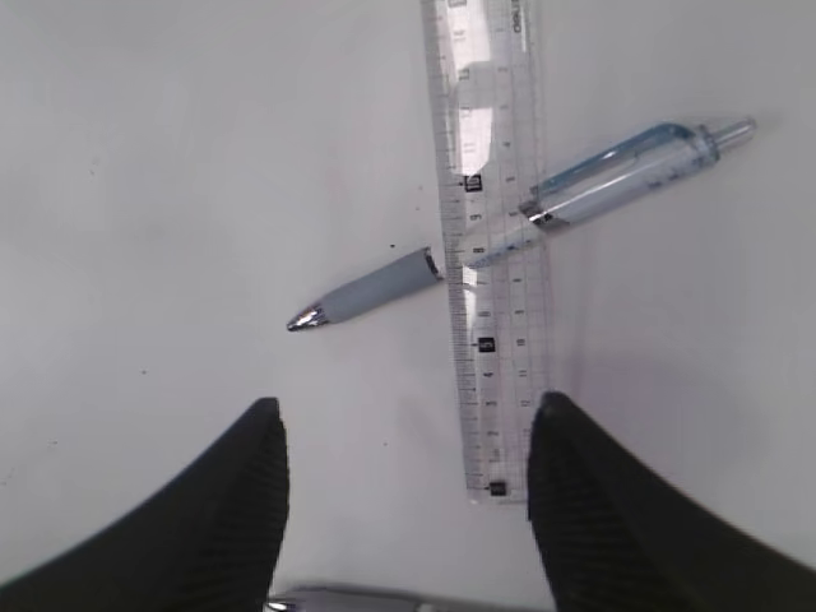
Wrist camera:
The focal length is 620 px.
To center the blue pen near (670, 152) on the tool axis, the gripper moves 7cm right and 3cm up.
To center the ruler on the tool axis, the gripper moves 2cm right and 6cm up.
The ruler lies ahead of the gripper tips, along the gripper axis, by 10cm.
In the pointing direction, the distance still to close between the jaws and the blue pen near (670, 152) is 7cm.
